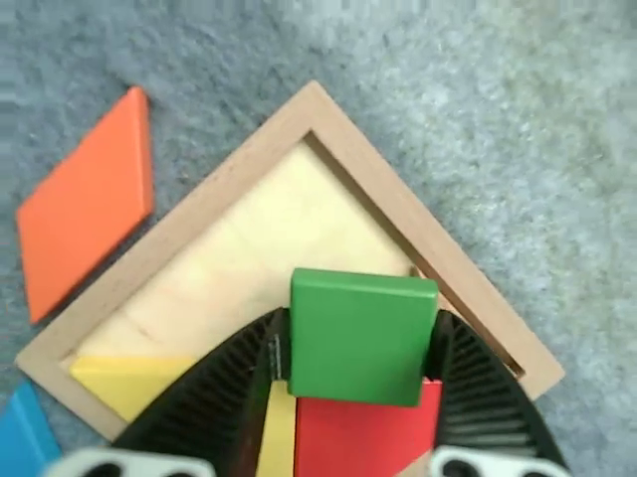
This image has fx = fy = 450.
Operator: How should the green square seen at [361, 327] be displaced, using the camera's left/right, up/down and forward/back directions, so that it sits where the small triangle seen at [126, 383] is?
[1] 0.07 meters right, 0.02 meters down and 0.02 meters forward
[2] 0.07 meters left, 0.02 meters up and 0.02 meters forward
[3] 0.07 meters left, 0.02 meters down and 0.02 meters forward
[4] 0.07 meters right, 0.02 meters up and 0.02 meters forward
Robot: [3]
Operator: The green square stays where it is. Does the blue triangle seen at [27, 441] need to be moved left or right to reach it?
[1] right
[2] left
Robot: [1]
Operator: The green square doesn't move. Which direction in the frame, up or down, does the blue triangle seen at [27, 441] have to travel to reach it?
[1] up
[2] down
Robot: [1]
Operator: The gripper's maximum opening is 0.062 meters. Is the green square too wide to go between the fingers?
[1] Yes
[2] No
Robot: [2]
